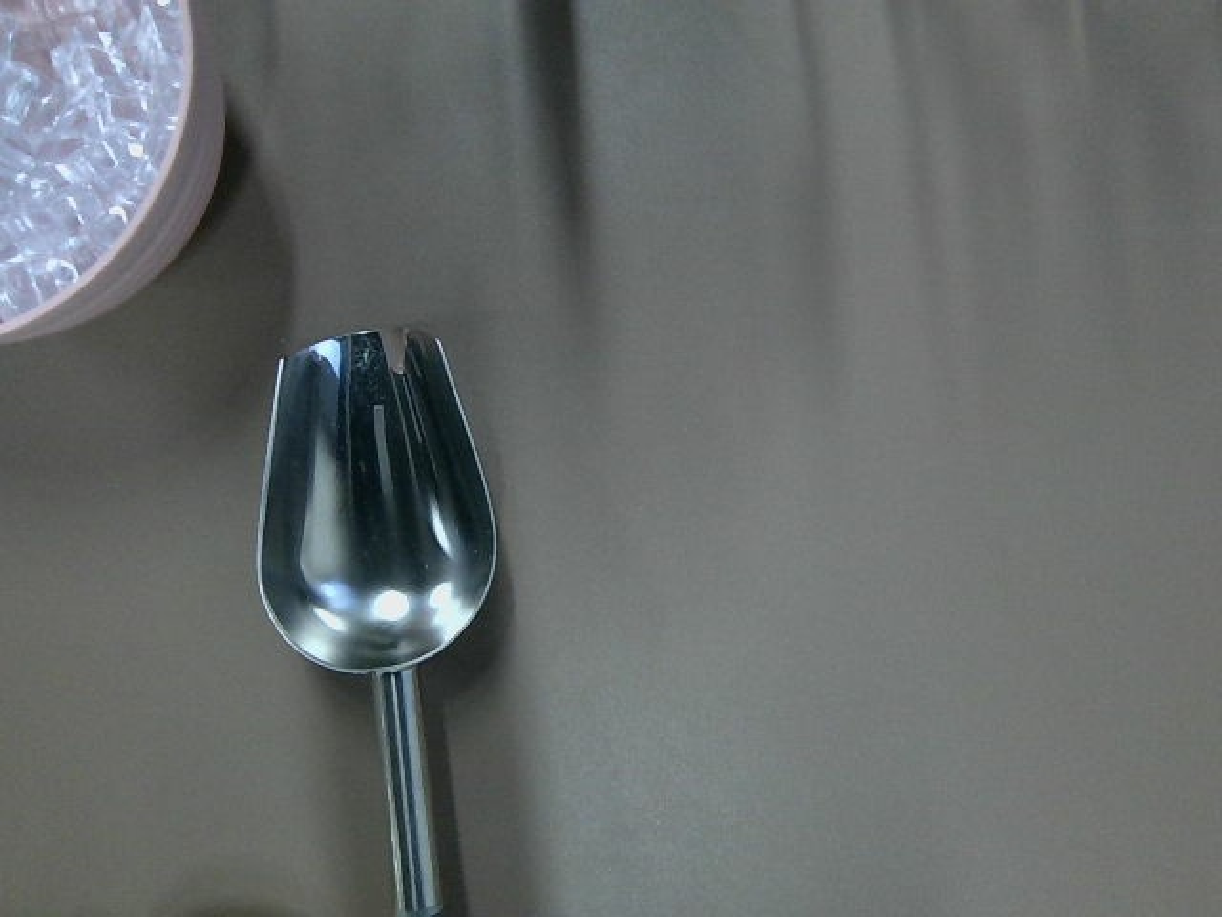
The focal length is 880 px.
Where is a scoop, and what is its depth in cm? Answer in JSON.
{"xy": [375, 524], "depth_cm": 37.3}
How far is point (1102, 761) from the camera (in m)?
0.39
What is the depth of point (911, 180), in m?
0.40
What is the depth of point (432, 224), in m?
0.40
